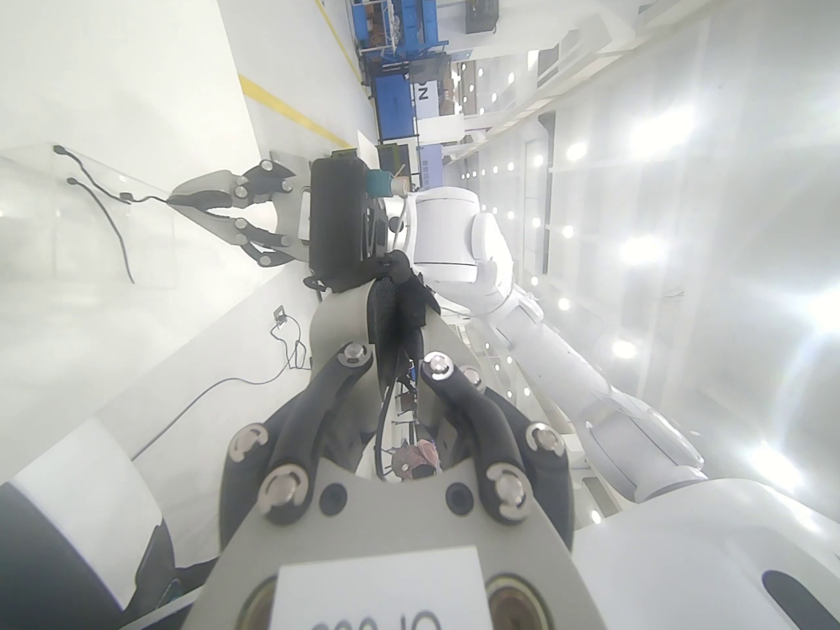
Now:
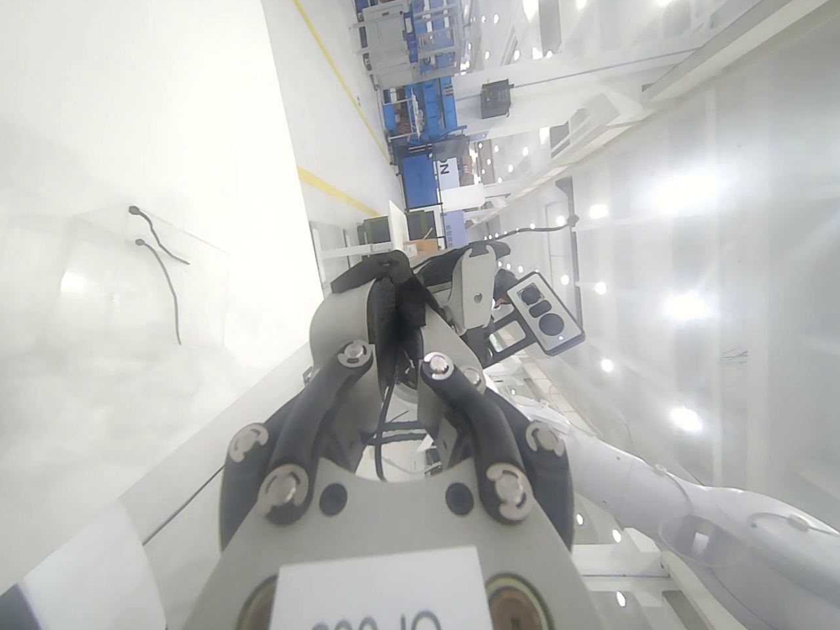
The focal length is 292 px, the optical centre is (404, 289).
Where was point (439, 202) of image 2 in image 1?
[415, 134]
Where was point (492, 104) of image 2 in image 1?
[478, 16]
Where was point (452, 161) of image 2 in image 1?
[432, 85]
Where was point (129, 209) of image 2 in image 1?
[53, 148]
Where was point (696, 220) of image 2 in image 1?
[665, 165]
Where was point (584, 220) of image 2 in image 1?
[562, 161]
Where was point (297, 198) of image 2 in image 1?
[246, 128]
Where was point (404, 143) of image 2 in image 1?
[378, 59]
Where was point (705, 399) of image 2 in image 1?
[642, 332]
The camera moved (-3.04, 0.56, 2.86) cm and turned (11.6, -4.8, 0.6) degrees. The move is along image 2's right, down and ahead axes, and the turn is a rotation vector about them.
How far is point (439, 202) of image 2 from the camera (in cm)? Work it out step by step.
In image 1: (415, 134)
Lens distortion: small
Corrected for the turn = (415, 134) rotated by (-11.6, 4.8, -0.6) degrees = (437, 202)
Disparity in x = 437 - 439 = -2 px, too small to triangulate
Estimated depth ~ 622.6 cm
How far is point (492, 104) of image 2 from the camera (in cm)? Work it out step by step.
In image 1: (478, 16)
Lens distortion: small
Corrected for the turn = (478, 16) rotated by (-11.6, 4.8, -0.6) degrees = (490, 105)
Disparity in x = 490 - 492 = -2 px, too small to triangulate
Estimated depth ~ 494.3 cm
